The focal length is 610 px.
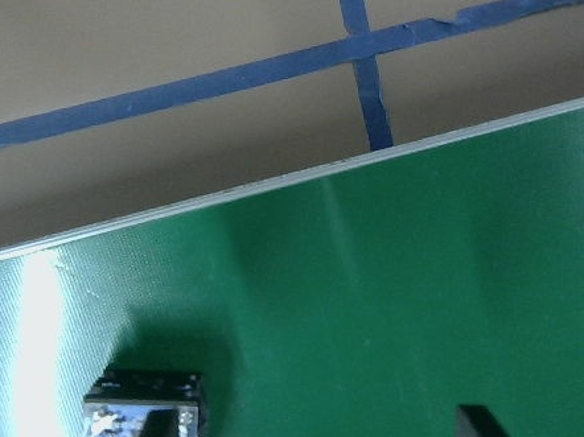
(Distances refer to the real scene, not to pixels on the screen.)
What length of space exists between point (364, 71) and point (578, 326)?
0.128m

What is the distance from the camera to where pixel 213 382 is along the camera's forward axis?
0.202 meters

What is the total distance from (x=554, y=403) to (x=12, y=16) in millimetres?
252

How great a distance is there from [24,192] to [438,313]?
176mm

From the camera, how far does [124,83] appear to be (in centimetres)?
25.4

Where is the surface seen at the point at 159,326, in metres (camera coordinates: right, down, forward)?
(-0.043, 0.035, 0.199)

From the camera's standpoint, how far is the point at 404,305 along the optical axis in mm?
202

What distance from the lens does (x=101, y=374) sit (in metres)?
0.200

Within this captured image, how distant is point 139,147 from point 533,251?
0.159 meters

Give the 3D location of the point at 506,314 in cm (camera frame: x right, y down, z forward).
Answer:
(7.0, 3.1, 20.4)

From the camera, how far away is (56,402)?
0.201m

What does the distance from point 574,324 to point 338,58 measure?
0.136m

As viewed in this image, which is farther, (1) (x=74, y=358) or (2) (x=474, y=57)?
(2) (x=474, y=57)

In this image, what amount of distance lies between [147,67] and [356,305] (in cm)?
13.3

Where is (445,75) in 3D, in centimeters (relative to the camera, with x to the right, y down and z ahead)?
(6.5, -6.0, 26.2)

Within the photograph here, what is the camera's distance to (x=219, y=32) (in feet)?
0.832

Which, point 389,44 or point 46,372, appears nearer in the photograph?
point 46,372

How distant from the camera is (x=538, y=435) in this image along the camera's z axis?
208mm

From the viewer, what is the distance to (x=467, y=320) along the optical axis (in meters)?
0.203

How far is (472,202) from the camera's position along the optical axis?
0.198 meters
